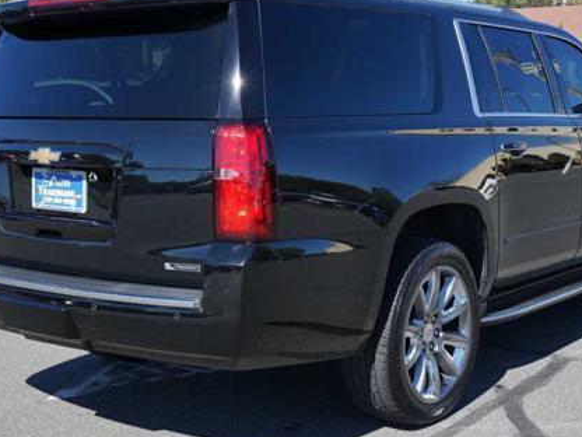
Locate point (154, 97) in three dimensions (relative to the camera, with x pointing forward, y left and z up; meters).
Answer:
(3.73, 0.56, 0.50)

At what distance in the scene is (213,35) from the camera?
3.69 m

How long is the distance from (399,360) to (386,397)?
180 millimetres

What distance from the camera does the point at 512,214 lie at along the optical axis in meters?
4.93

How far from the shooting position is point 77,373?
5.21m

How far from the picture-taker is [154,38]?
12.5ft

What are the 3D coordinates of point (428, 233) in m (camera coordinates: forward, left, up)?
(4.65, -0.70, -0.08)

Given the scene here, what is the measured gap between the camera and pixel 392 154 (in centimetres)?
407

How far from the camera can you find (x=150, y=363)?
537 centimetres

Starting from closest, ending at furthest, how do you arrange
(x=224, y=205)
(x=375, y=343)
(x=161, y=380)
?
(x=224, y=205)
(x=375, y=343)
(x=161, y=380)

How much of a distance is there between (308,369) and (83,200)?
2.00 metres

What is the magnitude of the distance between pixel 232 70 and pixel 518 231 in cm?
215

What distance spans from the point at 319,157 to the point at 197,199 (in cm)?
54

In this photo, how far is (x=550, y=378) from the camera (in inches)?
201

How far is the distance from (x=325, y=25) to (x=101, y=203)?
125 cm

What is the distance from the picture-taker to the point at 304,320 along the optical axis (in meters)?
3.70

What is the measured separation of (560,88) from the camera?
224 inches

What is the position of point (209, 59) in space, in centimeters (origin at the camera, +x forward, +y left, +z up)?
(366, 33, 64)

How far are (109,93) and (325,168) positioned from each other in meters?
0.97

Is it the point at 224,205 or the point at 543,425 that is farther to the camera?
the point at 543,425

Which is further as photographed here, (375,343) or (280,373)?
(280,373)

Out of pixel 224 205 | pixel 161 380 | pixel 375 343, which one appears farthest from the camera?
pixel 161 380

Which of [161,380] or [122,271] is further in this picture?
[161,380]
